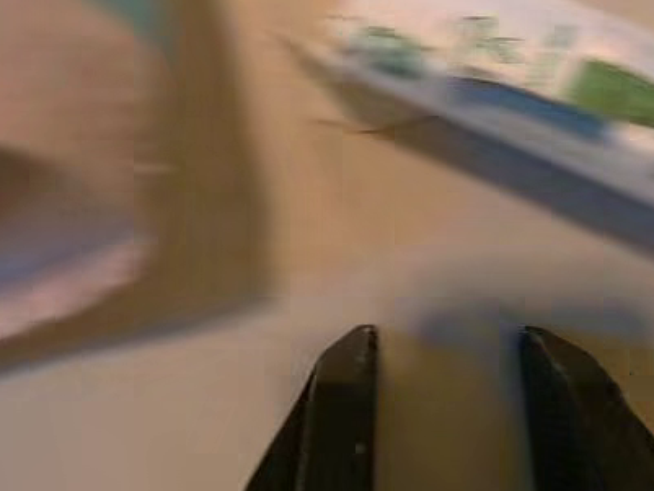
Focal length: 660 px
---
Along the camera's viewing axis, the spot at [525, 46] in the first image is 11.6 cm out.
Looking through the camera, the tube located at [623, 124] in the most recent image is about 10.8 cm away.
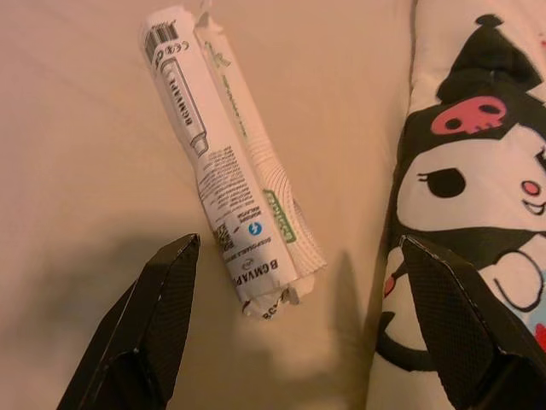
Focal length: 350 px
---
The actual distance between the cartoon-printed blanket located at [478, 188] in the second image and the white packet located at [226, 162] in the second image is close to 10.8 cm.
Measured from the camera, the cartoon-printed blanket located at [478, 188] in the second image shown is 14.8 cm away.
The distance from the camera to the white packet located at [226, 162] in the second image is 13.7 cm.
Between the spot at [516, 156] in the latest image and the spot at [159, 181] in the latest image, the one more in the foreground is the spot at [159, 181] in the latest image.
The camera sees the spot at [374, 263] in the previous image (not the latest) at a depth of 10.7 cm.
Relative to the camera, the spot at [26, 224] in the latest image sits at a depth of 10.1 cm.
